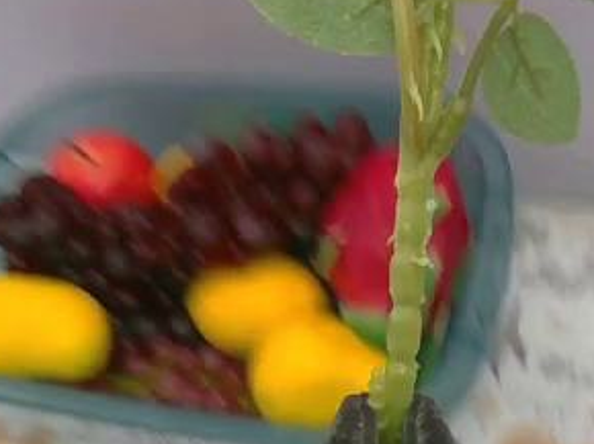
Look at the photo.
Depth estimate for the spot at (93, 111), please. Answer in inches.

24.4 in

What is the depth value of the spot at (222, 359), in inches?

19.9 in

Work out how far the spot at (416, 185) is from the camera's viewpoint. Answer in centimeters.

12.5 cm

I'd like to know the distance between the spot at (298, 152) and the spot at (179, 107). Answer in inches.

5.9 in

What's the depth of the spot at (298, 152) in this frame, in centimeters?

48.5 cm

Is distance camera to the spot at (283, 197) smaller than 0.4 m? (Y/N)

N

